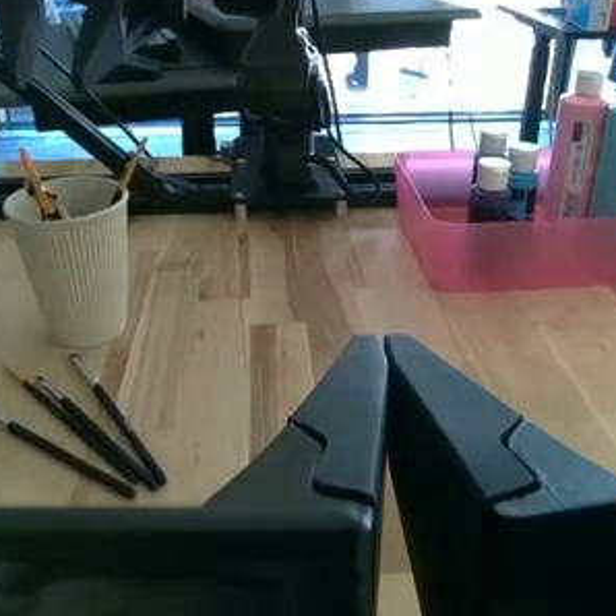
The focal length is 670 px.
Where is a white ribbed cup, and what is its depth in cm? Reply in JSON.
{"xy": [75, 247], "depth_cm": 44.7}
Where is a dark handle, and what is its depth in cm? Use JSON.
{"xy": [38, 441], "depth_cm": 40.0}
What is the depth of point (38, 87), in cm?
64.4
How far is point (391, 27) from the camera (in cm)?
107.8
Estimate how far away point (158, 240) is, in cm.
65.2
